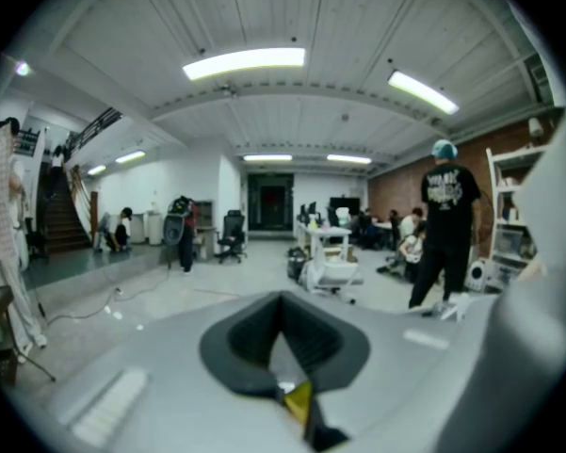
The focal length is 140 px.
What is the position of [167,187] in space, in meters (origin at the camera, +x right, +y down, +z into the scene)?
(-2.817, -0.925, 2.786)

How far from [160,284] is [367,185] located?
6561 mm

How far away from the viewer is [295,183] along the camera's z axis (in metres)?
4.693

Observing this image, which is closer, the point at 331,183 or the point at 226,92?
the point at 226,92

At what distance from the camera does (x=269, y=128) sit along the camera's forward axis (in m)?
2.700

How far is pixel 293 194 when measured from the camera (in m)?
4.714

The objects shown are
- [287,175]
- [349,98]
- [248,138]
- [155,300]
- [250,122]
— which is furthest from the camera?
[287,175]

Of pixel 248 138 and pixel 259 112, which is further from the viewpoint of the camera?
pixel 248 138

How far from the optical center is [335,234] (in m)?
1.945

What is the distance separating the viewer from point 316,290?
1.579 m

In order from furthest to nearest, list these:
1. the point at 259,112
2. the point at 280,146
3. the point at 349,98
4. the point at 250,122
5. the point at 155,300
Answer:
the point at 280,146, the point at 250,122, the point at 259,112, the point at 349,98, the point at 155,300

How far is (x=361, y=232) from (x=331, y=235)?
2.709m

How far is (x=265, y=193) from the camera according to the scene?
4699 mm

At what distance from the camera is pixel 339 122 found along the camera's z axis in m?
2.398

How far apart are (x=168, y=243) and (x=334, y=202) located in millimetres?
4780

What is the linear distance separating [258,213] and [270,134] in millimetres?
2547

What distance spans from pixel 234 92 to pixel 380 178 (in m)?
5.193

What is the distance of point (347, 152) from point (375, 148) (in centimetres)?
81.4

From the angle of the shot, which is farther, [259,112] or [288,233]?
[288,233]

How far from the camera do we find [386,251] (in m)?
3.432

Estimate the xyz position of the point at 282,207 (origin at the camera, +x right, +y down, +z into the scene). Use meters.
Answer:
(-0.030, -0.640, 4.762)

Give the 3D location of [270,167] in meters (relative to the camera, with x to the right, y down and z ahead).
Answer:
(-0.398, -1.965, 4.442)

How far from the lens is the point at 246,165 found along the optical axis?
439.9 centimetres
